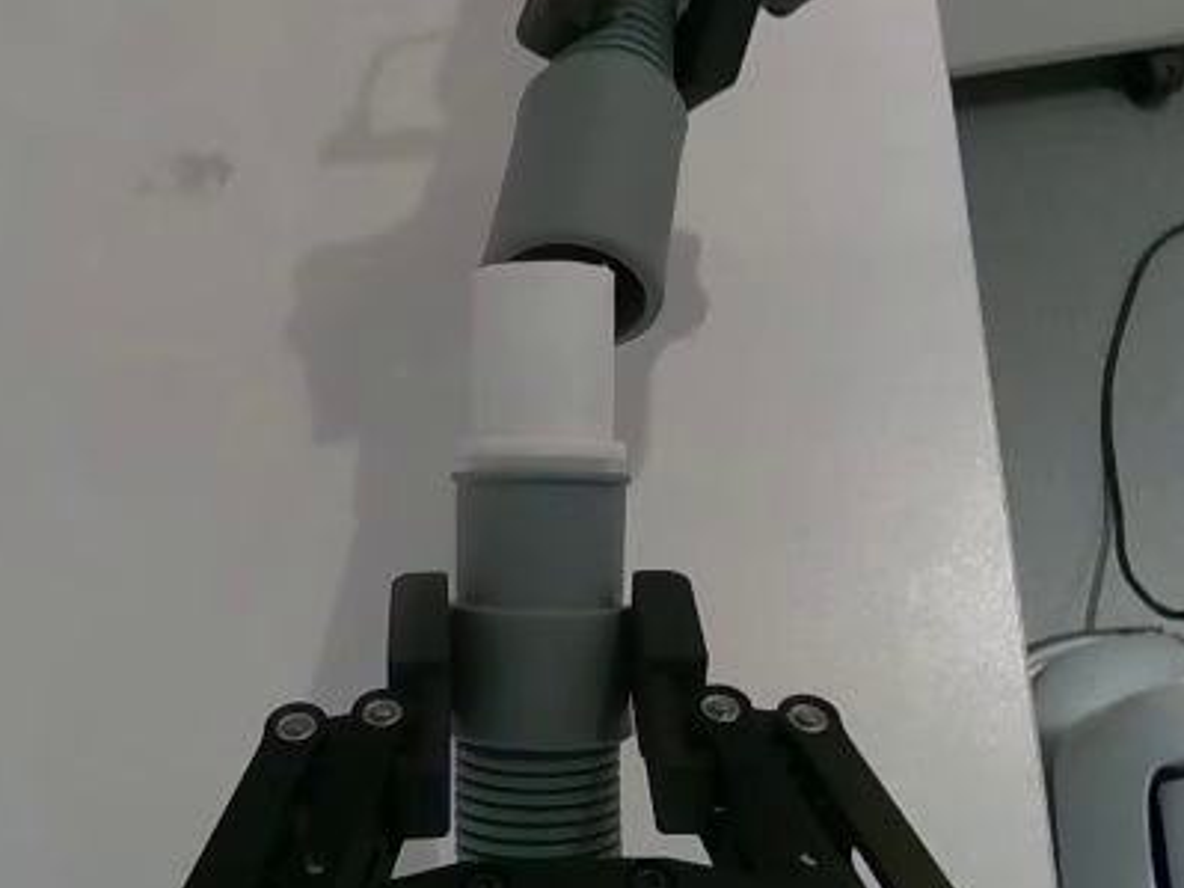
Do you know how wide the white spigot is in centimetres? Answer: About 2.1 cm
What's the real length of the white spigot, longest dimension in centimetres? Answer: About 3.1 cm
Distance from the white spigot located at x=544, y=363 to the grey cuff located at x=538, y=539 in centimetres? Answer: About 2.6 cm
